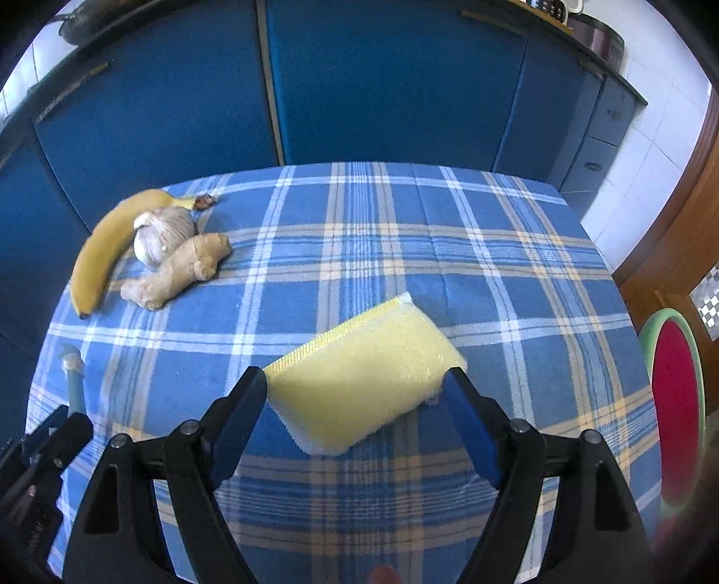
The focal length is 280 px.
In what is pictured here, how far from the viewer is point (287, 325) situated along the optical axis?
15.1 centimetres

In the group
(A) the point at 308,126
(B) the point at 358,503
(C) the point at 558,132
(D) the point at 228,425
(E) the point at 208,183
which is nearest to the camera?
(D) the point at 228,425

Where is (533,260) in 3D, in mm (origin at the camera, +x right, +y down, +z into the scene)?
(135, -28, 180)

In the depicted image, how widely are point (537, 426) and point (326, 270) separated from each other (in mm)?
157

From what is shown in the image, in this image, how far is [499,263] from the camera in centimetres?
17.7

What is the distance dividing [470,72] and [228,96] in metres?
0.39

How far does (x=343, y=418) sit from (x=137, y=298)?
0.16 metres

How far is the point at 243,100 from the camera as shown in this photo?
282 mm

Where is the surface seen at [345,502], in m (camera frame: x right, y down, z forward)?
(-0.005, 0.094, 0.101)

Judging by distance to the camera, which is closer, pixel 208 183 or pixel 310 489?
pixel 310 489

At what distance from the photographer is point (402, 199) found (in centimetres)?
21.4

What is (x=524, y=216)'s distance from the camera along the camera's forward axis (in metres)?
0.21

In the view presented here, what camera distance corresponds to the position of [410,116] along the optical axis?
38.6 cm

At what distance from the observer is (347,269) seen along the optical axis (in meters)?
0.17

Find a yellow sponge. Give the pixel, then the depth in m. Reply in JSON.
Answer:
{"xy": [368, 382], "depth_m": 0.119}

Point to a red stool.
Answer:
(674, 386)

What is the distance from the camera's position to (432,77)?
0.33m

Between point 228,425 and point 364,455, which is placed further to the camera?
point 364,455

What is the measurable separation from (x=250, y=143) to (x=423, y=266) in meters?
0.34

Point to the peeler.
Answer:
(74, 382)
